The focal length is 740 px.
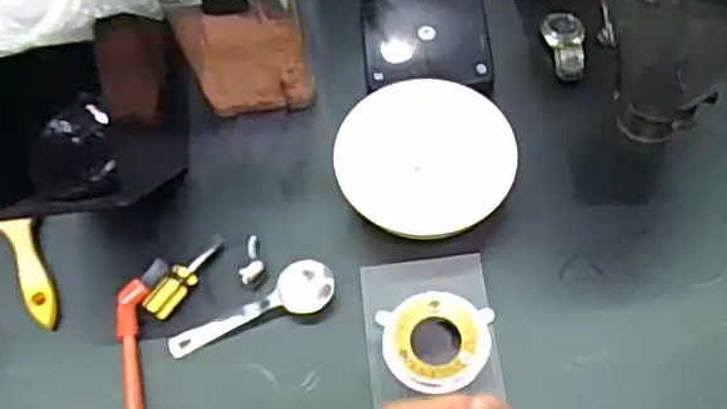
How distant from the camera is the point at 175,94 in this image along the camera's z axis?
2.317 ft

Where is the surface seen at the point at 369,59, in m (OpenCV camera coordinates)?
(0.006, -0.134, 0.688)

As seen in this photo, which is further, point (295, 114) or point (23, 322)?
point (295, 114)

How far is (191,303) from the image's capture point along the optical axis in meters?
0.610

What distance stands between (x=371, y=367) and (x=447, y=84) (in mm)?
236

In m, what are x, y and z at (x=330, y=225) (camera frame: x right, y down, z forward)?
(-0.027, 0.018, 0.624)

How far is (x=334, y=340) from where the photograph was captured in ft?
1.926

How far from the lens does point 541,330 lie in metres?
0.603

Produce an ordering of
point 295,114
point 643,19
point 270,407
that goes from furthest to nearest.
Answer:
point 295,114 → point 643,19 → point 270,407

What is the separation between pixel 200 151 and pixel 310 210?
0.124m

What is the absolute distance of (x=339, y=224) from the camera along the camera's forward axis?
2.038 feet

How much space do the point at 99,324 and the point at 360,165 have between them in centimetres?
24.7

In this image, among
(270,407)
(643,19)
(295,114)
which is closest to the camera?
(270,407)

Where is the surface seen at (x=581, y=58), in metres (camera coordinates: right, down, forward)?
(0.197, -0.132, 0.658)

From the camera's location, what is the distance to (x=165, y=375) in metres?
0.579

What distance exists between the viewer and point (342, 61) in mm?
704

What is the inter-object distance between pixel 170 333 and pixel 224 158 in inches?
6.51

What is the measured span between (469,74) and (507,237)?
0.152 metres

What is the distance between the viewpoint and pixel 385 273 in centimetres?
59.8

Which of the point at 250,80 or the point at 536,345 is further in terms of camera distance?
the point at 250,80

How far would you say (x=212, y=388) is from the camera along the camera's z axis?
570mm

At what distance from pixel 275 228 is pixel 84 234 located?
0.161 meters
